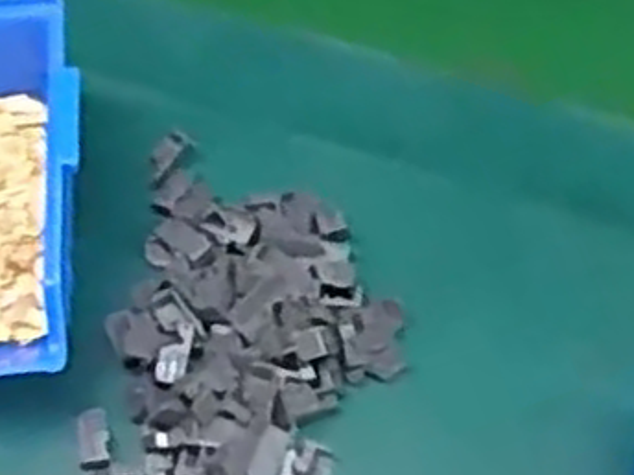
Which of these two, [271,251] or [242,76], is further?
[242,76]

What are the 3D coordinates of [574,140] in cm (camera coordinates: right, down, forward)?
(9.8, -3.7, 50.6)

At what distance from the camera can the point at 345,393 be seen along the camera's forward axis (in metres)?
0.443

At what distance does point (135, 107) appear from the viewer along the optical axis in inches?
19.50

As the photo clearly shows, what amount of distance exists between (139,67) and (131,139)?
38mm

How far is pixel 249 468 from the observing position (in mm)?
422

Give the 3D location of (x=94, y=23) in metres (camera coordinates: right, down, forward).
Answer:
(-0.088, -0.085, 0.514)

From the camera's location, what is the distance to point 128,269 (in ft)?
1.524

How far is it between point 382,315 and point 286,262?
1.49 inches

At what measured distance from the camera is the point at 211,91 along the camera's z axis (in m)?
0.505

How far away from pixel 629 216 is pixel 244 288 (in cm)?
14.9

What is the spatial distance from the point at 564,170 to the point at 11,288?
21.0cm

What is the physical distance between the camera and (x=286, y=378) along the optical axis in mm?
434

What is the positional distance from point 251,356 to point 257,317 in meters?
0.015

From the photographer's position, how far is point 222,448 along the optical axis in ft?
1.396

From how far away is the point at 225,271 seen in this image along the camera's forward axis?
0.449 metres

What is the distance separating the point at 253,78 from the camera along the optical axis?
0.510 metres

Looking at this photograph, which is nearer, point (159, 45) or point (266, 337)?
point (266, 337)

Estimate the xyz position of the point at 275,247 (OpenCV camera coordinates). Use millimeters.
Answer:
(-15, 4, 456)

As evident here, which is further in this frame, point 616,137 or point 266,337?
point 616,137

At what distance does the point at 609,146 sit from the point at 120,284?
193 millimetres
